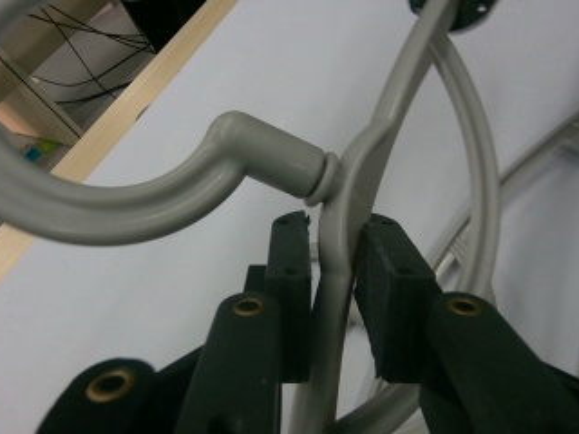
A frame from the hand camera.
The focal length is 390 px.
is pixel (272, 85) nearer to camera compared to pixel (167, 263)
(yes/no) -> no
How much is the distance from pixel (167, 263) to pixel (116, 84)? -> 186.4 cm
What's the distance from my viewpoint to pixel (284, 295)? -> 7.6 cm
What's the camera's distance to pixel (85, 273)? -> 31.2 cm
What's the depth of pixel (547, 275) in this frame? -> 20.5 cm
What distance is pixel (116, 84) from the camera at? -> 187.4 cm
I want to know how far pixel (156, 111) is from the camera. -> 41.0 cm
